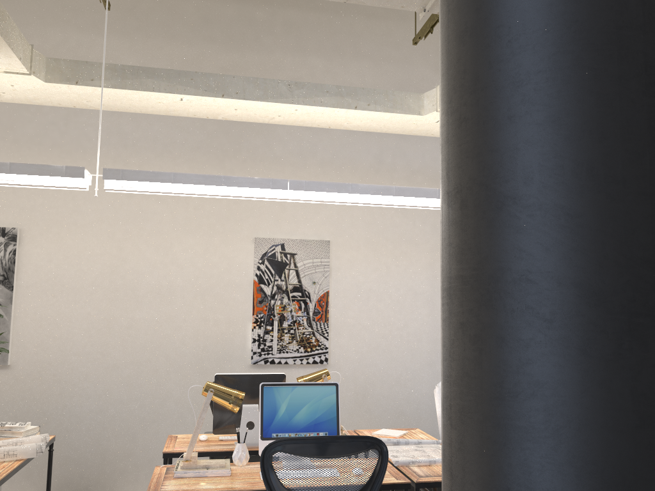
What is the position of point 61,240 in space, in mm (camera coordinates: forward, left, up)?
(5058, 2376, 127)

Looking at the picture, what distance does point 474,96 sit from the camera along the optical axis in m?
1.16

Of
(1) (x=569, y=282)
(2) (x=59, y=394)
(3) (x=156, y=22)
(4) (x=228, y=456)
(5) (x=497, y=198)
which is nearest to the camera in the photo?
(1) (x=569, y=282)

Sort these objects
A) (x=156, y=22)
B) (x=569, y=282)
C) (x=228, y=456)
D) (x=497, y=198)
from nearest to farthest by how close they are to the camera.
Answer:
(x=569, y=282) < (x=497, y=198) < (x=228, y=456) < (x=156, y=22)

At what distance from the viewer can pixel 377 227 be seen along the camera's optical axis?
223 inches

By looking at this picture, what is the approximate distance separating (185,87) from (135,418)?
2.93 meters

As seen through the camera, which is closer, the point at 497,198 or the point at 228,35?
the point at 497,198

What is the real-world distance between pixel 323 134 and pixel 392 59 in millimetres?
1114

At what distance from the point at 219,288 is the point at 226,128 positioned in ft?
5.06

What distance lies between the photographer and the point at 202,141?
17.7 ft

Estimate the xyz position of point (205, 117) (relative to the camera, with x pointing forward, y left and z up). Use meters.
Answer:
(4.32, 0.93, 1.04)

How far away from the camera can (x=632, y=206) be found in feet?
3.30

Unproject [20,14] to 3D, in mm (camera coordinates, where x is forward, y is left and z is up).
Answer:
(5178, 2800, 2191)

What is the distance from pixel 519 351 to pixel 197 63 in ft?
16.8

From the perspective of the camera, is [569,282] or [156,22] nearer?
[569,282]

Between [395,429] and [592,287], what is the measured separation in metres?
3.68

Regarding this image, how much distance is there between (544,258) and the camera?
1.03m

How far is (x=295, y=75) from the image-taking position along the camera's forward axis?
18.5ft

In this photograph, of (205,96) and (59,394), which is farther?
(59,394)

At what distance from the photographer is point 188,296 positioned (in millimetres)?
5229

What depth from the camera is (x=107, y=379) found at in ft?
16.5

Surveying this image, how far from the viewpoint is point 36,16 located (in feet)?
17.1

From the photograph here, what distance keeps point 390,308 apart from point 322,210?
1.18 metres
